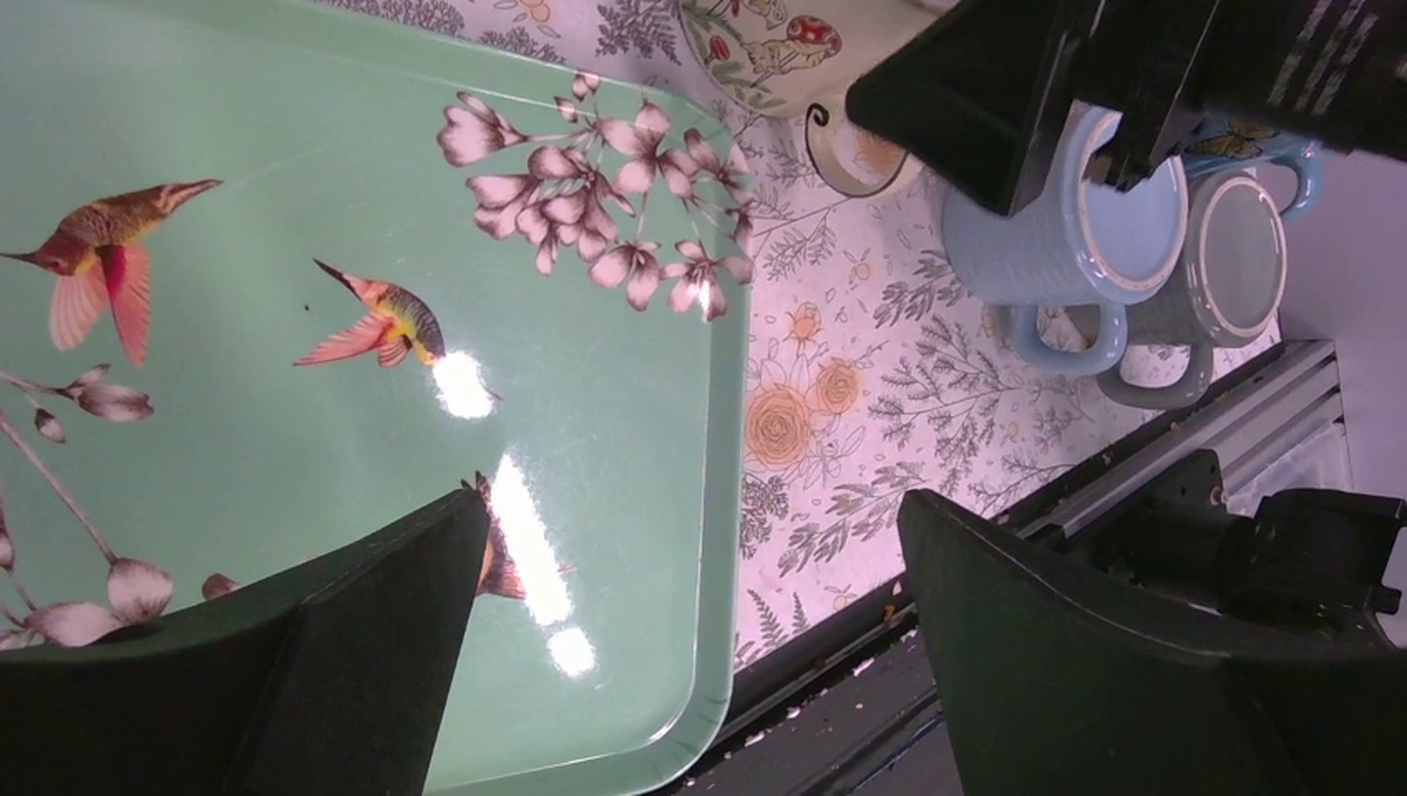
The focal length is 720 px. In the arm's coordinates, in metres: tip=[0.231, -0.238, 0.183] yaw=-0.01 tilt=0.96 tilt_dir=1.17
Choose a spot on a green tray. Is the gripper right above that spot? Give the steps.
Green tray: at (281, 98)
Going straight down, the gripper lands at: (511, 446)
Error right in the picture ≈ -0.082 m
Error up in the picture ≈ 0.128 m
Picture right, in the arm's axes = (cos(yaw), sin(yaw)) = (cos(-0.01), sin(-0.01)) = (1.000, -0.010)
Picture up, in the arm's axes = (-sin(yaw), cos(yaw)) = (0.010, 1.000)
Move = error right × picture right + error up × picture up = -0.082 × (1.000, -0.010) + 0.128 × (0.010, 1.000) = (-0.081, 0.129) m
Target = tip + move = (0.231, -0.238) + (-0.081, 0.129) = (0.150, -0.109) m
Length of the move = √((-0.081)² + 0.129²) = 0.152 m
Lined up (within 0.02 m)? 0.152 ≥ 0.02, so no
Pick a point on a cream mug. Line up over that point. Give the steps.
Cream mug: at (783, 50)
Going straight down, the gripper lands at: (511, 446)
Error right in the picture ≈ 0.111 m
Error up in the picture ≈ 0.173 m
Picture right, in the arm's axes = (cos(yaw), sin(yaw)) = (cos(-0.01), sin(-0.01)) = (1.000, -0.010)
Picture up, in the arm's axes = (-sin(yaw), cos(yaw)) = (0.010, 1.000)
Move = error right × picture right + error up × picture up = 0.111 × (1.000, -0.010) + 0.173 × (0.010, 1.000) = (0.113, 0.172) m
Target = tip + move = (0.231, -0.238) + (0.113, 0.172) = (0.344, -0.066) m
Length of the move = √(0.113² + 0.172²) = 0.206 m
Lined up already (within 0.02 m)? 0.206 ≥ 0.02, so no
